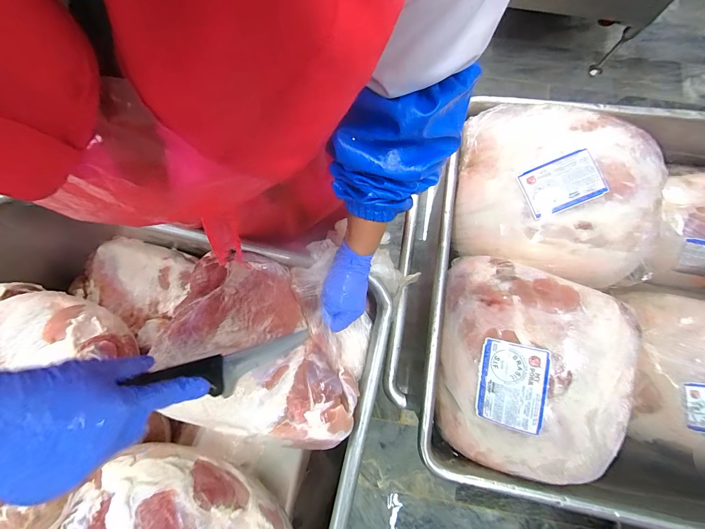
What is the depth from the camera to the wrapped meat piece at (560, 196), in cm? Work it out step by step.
Edge pixels: (455, 200), (662, 199)
Actual size across the view ≈ 34.2 cm
Size in pixels = sqrt((662 - 455)^2 + (200 - 199)^2) = 207 px
Focal length ≈ 320 px
Distance from the camera = focal length * actual size / size in pixels = 320 * 34.2 / 207 = 52.9 cm
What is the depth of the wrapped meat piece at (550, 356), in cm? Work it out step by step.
Edge pixels: (537, 269), (537, 481)
Actual size across the view ≈ 29.8 cm
Size in pixels = 481 - 269 = 212 px
Distance from the camera = focal length * actual size / size in pixels = 320 * 29.8 / 212 = 45.0 cm
